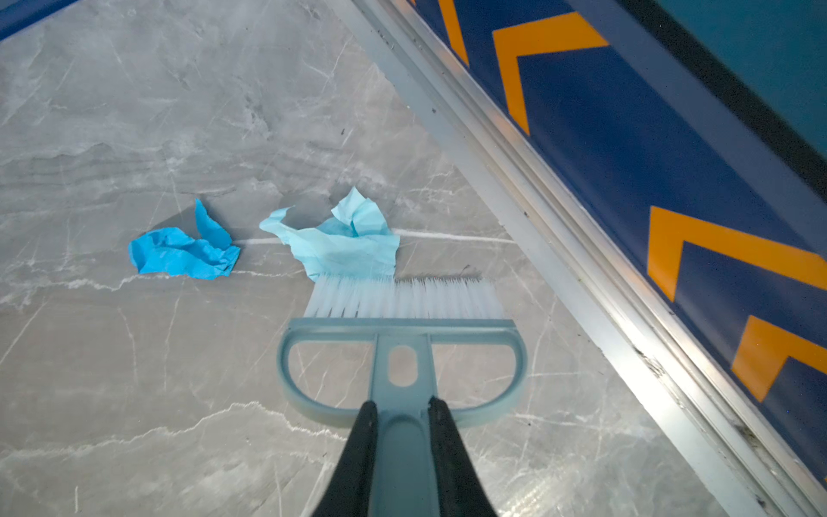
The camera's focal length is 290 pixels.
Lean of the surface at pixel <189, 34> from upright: 90°
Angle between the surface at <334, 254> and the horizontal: 17°
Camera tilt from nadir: 11°
